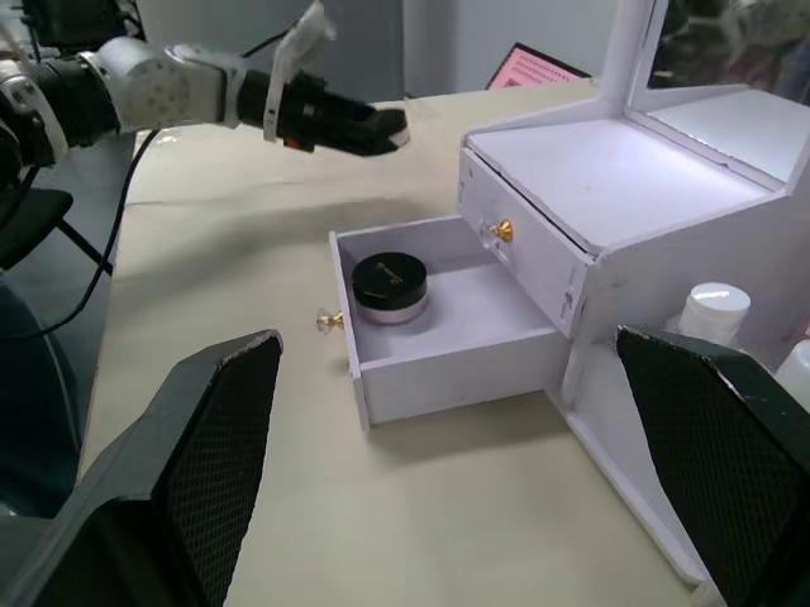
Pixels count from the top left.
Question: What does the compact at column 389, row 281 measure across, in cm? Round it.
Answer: 5 centimetres

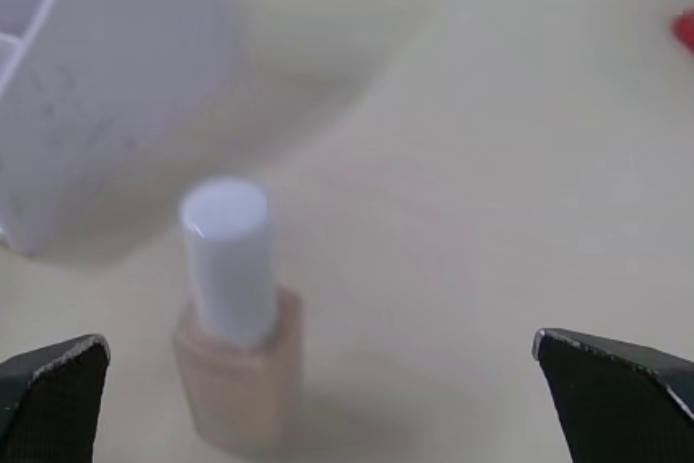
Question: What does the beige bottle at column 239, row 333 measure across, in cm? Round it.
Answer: 4 centimetres

